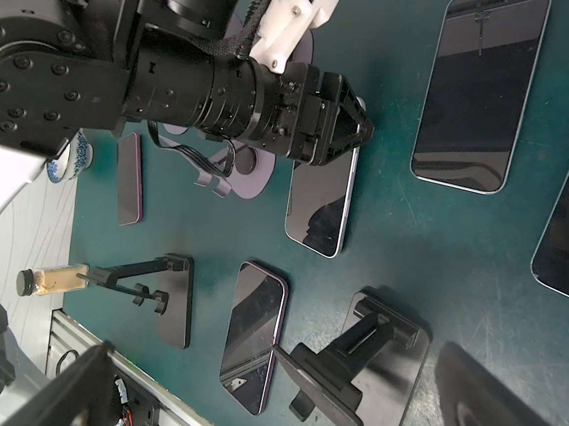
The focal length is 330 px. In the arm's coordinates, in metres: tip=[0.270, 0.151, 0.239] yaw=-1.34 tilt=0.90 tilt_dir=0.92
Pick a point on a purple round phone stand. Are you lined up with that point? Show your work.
Purple round phone stand: pixel (252, 174)
Where the gripper would land if lowered straight down: (448, 288)
Error right in the picture: about -0.208 m
Error up in the picture: about 0.112 m
Picture right, in the arm's axes = (cos(yaw), sin(yaw)) = (cos(-1.34), sin(-1.34)) = (0.229, -0.973)
Picture up, in the arm's axes = (-sin(yaw), cos(yaw)) = (0.973, 0.229)
Move = error right * picture right + error up * picture up = -0.208 * (0.229, -0.973) + 0.112 * (0.973, 0.229) = (0.061, 0.228) m
Goal = tip + move = (0.270, 0.151) + (0.061, 0.228) = (0.331, 0.379) m
Distance to move = sqrt(0.061^2 + 0.228^2) = 0.236 m
Lined up (within 0.02 m)? 0.236 >= 0.02, so no
